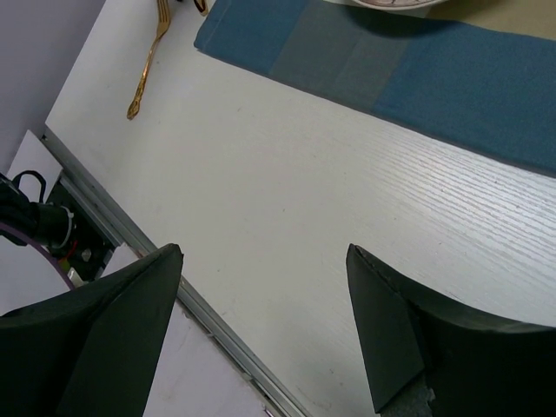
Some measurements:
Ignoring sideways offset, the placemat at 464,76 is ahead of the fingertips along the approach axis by 0.188m.
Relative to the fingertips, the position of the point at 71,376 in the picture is lower.
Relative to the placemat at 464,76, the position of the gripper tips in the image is lower.
